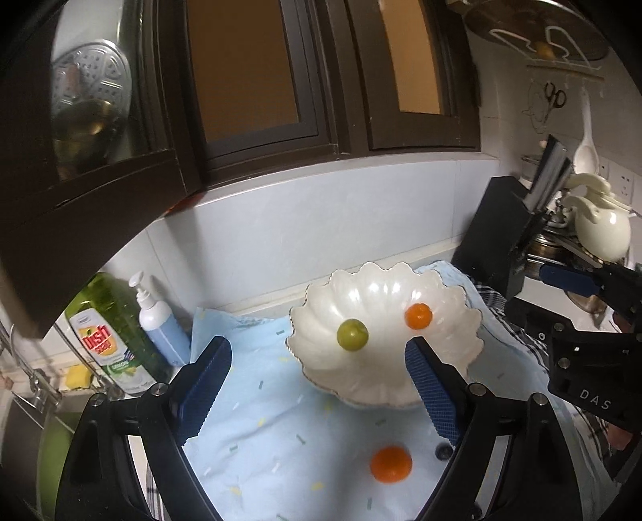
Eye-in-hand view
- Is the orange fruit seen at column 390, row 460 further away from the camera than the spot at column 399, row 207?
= No.
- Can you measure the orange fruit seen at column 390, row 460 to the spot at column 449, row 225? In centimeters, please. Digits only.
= 48.3
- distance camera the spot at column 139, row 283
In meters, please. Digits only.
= 0.300
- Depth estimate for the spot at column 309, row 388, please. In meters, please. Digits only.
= 0.321
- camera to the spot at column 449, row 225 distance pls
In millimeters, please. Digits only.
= 498
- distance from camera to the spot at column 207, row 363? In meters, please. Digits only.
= 0.086
